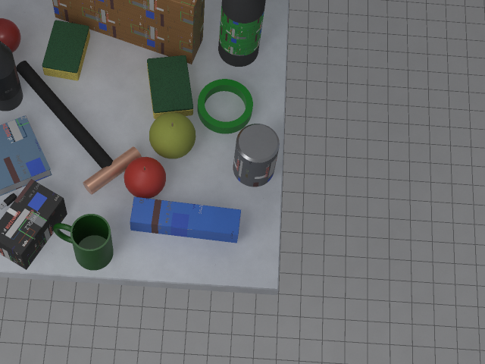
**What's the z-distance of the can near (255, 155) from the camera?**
6.0 feet

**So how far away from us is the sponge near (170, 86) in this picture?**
6.4 feet

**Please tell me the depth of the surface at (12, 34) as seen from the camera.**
6.4 feet

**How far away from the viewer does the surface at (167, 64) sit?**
6.5 feet

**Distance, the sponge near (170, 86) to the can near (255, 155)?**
0.8 feet

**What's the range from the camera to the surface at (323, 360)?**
8.7 feet

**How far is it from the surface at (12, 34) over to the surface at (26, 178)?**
0.9 feet

